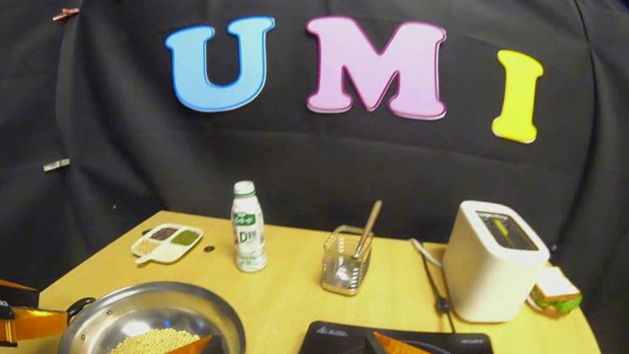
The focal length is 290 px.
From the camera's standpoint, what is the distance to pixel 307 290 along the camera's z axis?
1.669 ft

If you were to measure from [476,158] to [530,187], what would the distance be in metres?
0.240

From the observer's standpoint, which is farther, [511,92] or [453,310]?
[511,92]

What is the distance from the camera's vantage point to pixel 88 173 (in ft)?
2.461

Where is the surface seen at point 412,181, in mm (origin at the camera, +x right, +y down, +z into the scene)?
(286, 10, 795)

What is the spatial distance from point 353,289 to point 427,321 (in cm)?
15.8

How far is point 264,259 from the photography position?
586 millimetres

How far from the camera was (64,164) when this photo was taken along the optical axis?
0.693 m

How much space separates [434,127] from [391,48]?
0.920 feet

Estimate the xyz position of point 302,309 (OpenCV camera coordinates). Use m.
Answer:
(-0.017, 0.263, 0.452)

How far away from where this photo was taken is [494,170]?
740 millimetres

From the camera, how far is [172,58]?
0.730 metres

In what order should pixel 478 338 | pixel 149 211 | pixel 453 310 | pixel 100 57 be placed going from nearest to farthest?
pixel 478 338
pixel 453 310
pixel 100 57
pixel 149 211

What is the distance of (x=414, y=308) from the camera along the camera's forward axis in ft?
1.477

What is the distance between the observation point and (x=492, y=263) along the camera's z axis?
1.177ft

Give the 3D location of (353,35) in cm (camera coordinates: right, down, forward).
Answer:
(11.5, -45.7, 70.9)

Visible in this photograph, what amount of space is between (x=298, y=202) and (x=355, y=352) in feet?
1.987

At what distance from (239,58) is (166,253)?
640 mm

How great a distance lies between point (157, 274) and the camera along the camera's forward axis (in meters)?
0.522

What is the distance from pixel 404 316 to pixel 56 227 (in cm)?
116.5

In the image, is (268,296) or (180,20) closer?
(268,296)

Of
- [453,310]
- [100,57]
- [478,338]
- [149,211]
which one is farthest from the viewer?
[149,211]

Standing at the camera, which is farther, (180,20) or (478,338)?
(180,20)
